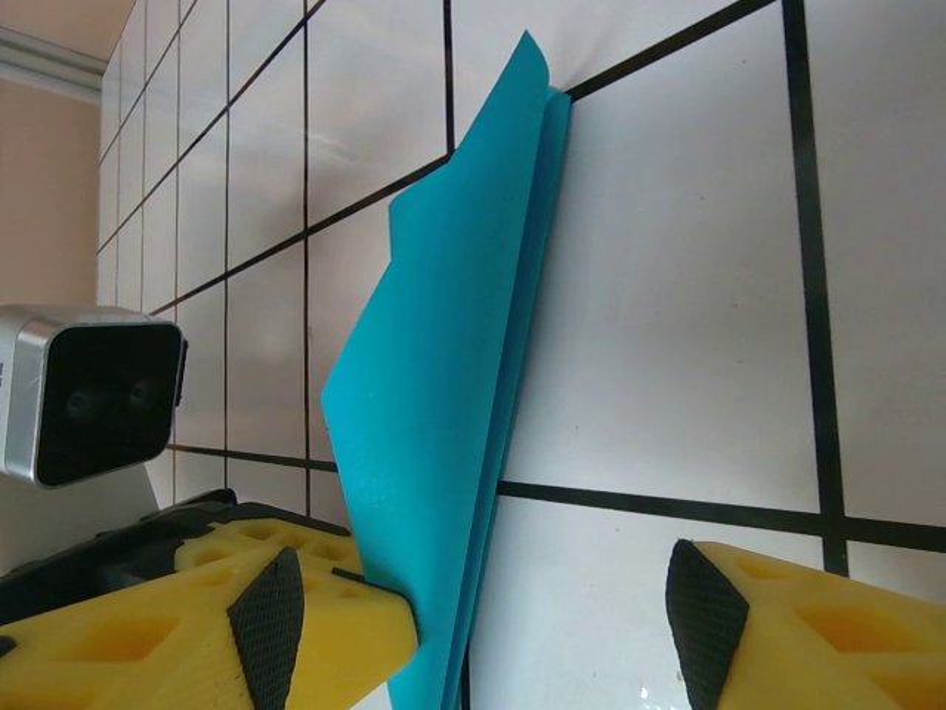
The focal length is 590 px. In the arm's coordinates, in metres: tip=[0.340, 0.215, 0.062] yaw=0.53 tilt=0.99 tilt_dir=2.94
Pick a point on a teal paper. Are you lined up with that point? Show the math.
Teal paper: pixel (419, 398)
Spot straight below the gripper: (658, 537)
Gap right in the image ≈ -0.047 m
Gap up in the image ≈ 0.032 m
Image right, in the arm's axes = (cos(yaw), sin(yaw)) = (cos(0.53), sin(0.53)) = (0.863, 0.506)
Image up, in the arm's axes = (-sin(yaw), cos(yaw)) = (-0.506, 0.863)
Move = gap right × image right + gap up × image up = -0.047 × (0.863, 0.506) + 0.032 × (-0.506, 0.863) = (-0.057, 0.004) m
Goal = tip + move = (0.340, 0.215) + (-0.057, 0.004) = (0.283, 0.219) m
Length of the move = √((-0.057)² + 0.004²) = 0.057 m
Lined up (within 0.02 m)? 0.057 ≥ 0.02, so no
